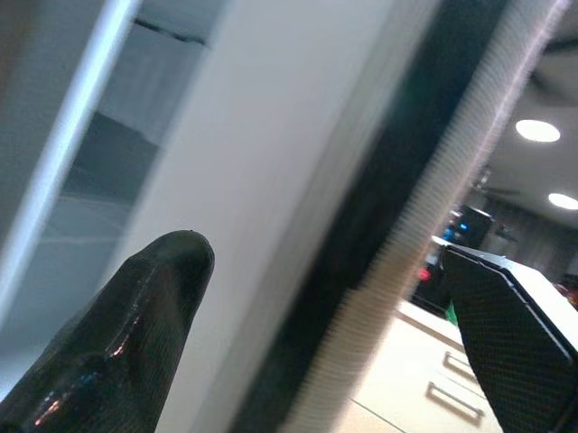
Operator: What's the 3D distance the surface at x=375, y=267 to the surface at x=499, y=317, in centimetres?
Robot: 3.2 centimetres
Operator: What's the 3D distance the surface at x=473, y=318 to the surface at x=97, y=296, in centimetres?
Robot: 7.9 centimetres
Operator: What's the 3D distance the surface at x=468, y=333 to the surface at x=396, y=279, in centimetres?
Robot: 2.3 centimetres
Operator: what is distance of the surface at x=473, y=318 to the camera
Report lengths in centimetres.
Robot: 8.3 centimetres
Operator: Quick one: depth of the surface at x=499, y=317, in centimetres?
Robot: 7.5 centimetres
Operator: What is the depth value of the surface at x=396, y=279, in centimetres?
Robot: 10.2 centimetres
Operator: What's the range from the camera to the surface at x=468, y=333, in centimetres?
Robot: 8.5 centimetres
